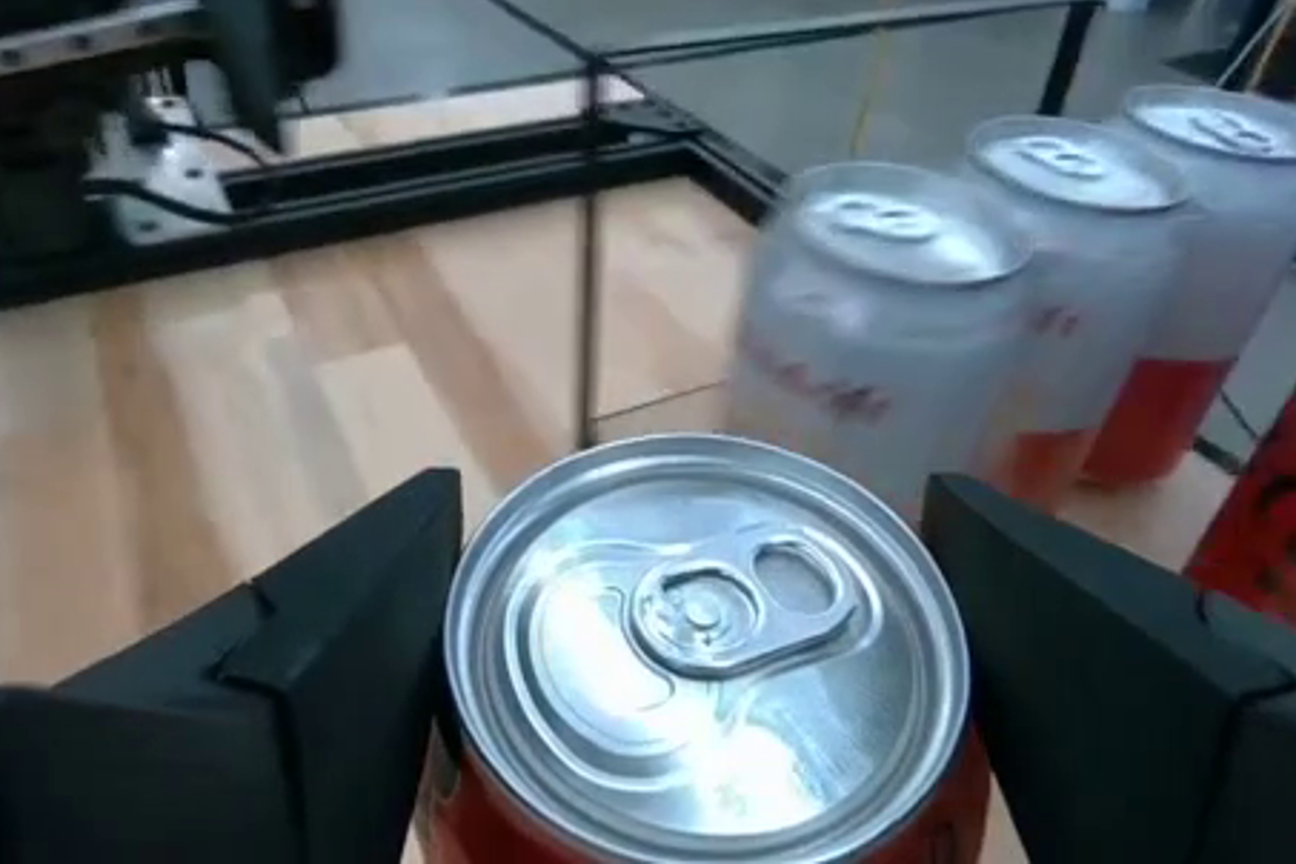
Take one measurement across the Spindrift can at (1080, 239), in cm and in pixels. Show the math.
True span ≈ 8.7 cm
Endpoints: (1072, 122), (1095, 430)
Span in the image = √((1095 - 1072)² + (430 - 122)²) = 309 px
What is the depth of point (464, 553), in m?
0.10
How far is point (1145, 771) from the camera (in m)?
0.07
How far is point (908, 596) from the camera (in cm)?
9.6
